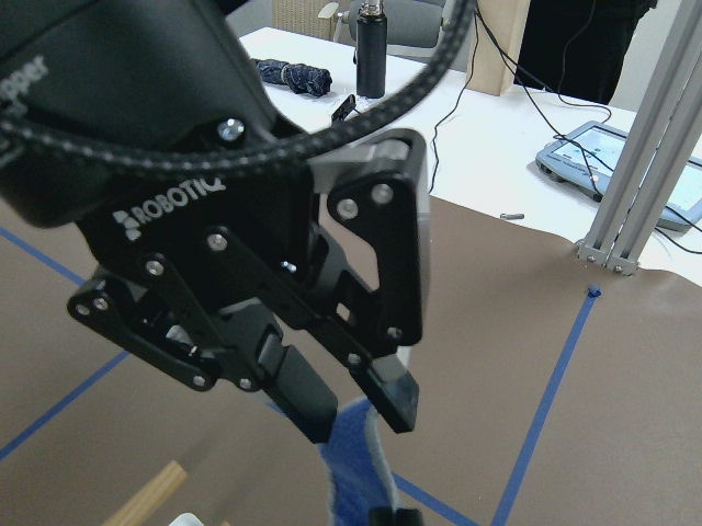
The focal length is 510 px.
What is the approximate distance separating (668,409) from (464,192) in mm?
537

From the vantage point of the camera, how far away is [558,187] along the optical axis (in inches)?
37.61

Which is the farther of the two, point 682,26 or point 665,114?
point 665,114

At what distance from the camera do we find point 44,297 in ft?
2.017

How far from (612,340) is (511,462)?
0.200 meters

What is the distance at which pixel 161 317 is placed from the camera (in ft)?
0.627

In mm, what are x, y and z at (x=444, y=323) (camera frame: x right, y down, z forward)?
(105, 71, 578)

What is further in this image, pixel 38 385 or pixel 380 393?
pixel 38 385

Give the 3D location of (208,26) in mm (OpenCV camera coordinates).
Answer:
(-36, -58, 126)

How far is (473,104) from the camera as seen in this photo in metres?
1.212

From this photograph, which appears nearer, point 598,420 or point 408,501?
point 408,501

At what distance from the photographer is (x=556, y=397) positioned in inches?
19.96

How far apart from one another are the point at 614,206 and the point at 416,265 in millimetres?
524

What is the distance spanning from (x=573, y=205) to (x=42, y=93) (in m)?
0.929

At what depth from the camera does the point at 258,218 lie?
0.147 m

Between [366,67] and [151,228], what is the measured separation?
1.143m

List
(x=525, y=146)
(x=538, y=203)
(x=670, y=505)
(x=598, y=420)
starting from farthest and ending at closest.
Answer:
1. (x=525, y=146)
2. (x=538, y=203)
3. (x=598, y=420)
4. (x=670, y=505)

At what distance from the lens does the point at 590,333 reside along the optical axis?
0.565m

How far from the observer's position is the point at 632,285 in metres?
0.617

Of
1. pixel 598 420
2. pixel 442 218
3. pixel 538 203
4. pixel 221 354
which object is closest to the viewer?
pixel 221 354

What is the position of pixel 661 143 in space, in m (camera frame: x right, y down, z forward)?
(0.316, -0.121, 0.516)

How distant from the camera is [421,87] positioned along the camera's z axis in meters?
0.126

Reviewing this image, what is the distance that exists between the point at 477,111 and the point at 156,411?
38.63 inches
